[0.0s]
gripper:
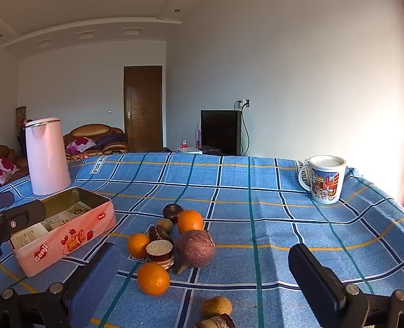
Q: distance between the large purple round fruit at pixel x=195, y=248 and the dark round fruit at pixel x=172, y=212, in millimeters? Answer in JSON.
{"answer_mm": 136}
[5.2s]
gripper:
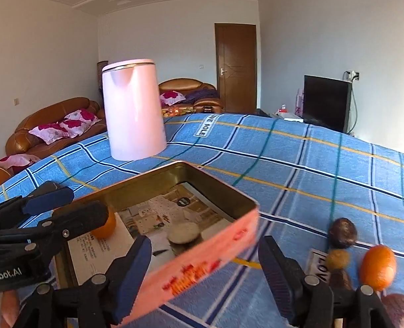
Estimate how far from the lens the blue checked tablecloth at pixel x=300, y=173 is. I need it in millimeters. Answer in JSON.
{"answer_mm": 335}
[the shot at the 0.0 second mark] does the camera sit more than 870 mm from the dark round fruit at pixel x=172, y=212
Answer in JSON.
{"answer": false}
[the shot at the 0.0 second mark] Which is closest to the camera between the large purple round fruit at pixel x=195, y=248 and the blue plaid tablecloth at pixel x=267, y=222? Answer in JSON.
{"answer": "large purple round fruit"}
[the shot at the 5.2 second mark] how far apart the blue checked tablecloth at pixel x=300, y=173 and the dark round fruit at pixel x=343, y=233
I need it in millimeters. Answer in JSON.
{"answer_mm": 170}
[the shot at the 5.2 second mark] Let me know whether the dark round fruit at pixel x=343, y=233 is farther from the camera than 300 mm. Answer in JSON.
{"answer": false}
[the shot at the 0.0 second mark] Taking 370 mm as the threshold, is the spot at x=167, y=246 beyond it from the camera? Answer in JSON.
{"answer": false}
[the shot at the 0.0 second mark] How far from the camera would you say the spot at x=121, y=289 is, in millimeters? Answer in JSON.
{"answer_mm": 190}
